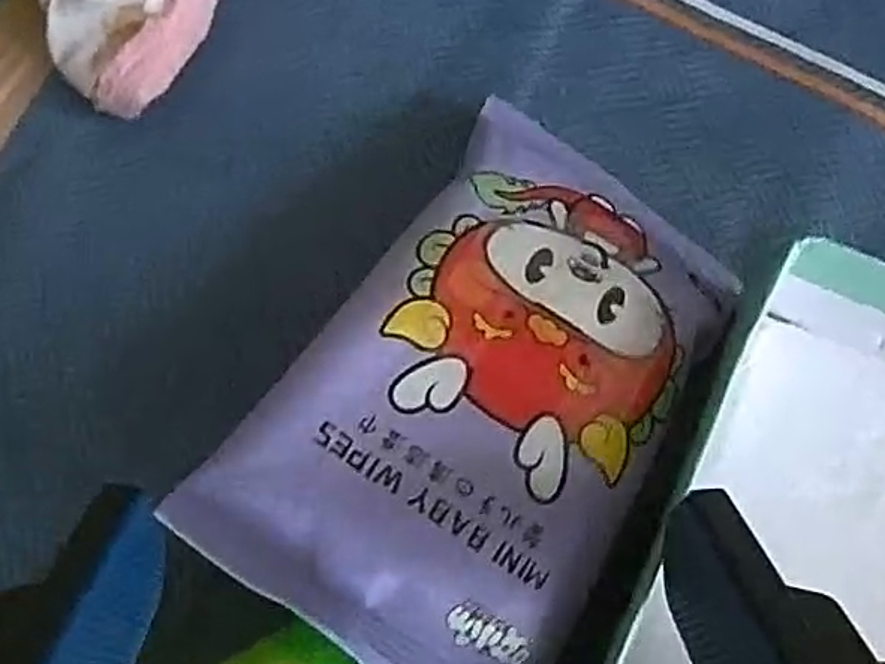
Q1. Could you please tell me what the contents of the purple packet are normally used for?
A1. Wiping and cleaning a baby's skin

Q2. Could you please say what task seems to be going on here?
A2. Picking up a packet with a gripper

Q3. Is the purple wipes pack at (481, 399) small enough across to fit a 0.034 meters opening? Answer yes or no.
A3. No

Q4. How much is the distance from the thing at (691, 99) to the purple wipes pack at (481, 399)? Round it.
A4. 0.09 meters

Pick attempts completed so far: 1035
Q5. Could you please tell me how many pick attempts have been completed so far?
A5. So far, 1035 pick attempts have been completed.

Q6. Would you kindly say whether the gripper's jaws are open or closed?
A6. The gripper's jaws are open.

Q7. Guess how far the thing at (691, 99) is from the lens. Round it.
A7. 0.18 meters

